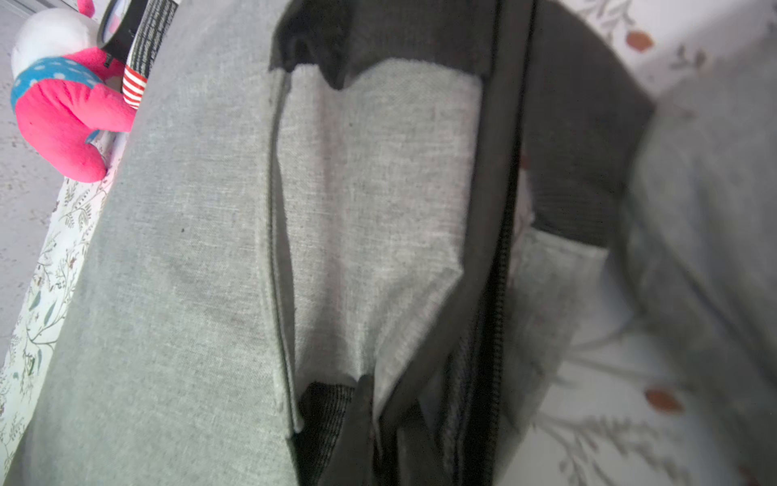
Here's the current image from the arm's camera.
- the grey fabric at (697,260) from gripper fingertips: 10.1 cm
